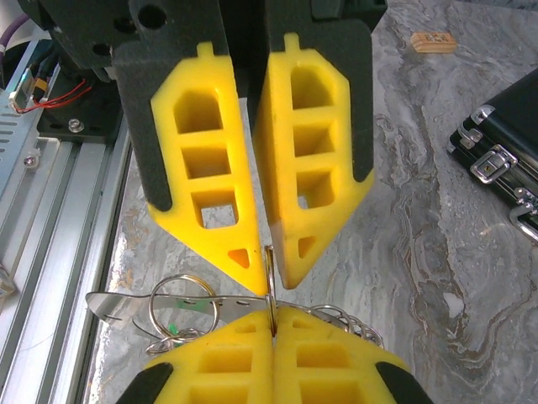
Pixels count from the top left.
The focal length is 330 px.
(1) Where is the black case seen at column 493, row 143 left-right relative to the gripper fingers, and how far? [mm] Say it as you would aloud.
Solution: Two hundred twenty-two millimetres right.
(2) How far ahead, along the approach direction, is the black case seen at column 493, row 143 from the gripper fingers? [mm] Say it as you would aloud.
Solution: Two hundred forty-six millimetres.
